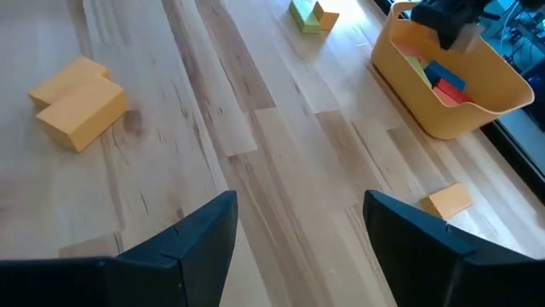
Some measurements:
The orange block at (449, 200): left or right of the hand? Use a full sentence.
For alignment with the orange block at (449, 200), the direction of travel is right.
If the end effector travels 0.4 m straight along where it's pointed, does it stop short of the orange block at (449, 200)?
no
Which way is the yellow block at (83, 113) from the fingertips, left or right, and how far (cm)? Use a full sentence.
The lateral move that lines the hand up with the yellow block at (83, 113) is 16.7 cm left.
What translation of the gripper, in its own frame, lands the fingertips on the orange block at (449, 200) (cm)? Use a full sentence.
In the end effector's own frame, reaching the orange block at (449, 200) takes a move of 18.3 cm right, 10.3 cm down and 17.7 cm forward.
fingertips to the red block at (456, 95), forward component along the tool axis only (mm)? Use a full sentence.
The gripper's remaining advance to be level with the red block at (456, 95) is 304 mm.
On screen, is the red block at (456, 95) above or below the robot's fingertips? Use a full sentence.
In the image, the red block at (456, 95) is above the robot's fingertips.
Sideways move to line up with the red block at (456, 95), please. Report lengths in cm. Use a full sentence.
Taken left-right from the claw, the red block at (456, 95) is located 24.6 cm right.
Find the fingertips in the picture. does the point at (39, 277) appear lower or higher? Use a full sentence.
The point at (39, 277) is lower in the picture.
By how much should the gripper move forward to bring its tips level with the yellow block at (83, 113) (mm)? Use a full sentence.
The forward offset of the yellow block at (83, 113) from the gripper's fingertips along the gripper's pointing direction is 122 mm.
